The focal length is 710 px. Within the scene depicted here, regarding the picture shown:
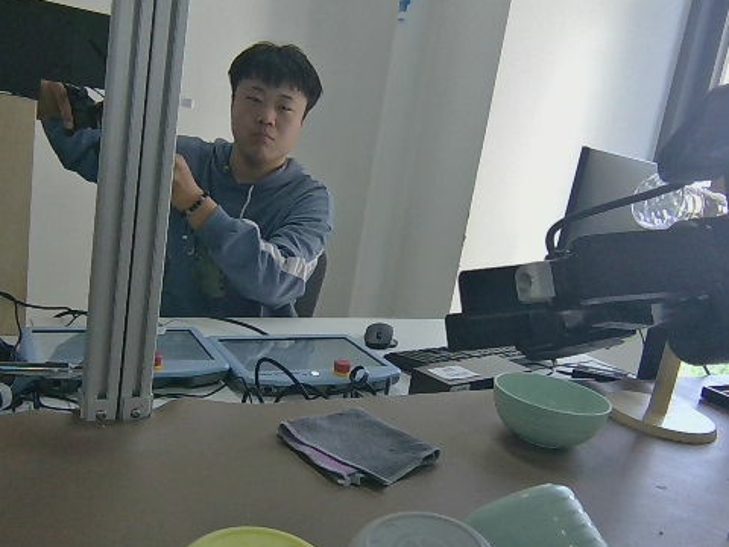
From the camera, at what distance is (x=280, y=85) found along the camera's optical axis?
1.470m

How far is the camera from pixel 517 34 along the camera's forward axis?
2.389 m

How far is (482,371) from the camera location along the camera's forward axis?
1.185 metres

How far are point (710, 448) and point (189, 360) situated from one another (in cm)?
74.9

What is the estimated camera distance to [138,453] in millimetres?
625

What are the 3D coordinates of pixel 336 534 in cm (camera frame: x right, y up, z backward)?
(-2.2, -20.7, -55.1)

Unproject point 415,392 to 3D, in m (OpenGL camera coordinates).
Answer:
(0.081, -0.191, -1.126)

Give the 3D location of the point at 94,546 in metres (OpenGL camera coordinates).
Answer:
(-0.189, -0.192, -0.481)

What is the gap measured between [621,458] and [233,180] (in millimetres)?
1075

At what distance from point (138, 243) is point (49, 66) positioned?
2.055ft

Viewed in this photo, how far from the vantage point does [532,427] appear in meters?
0.788

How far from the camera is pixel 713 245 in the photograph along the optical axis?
12.04 inches

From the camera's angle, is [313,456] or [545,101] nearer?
[313,456]

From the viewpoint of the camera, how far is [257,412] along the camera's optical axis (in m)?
0.763

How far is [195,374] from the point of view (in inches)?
42.07

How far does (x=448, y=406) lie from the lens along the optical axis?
89.0 centimetres

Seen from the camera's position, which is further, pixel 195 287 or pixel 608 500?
pixel 195 287

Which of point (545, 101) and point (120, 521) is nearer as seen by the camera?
point (120, 521)

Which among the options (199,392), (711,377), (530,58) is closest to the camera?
(199,392)

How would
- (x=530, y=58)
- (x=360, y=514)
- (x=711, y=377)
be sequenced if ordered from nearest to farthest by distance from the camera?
(x=360, y=514), (x=711, y=377), (x=530, y=58)

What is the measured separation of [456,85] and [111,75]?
2.016 meters

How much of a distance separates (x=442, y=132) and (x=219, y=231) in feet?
4.544

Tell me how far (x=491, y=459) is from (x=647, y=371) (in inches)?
21.91
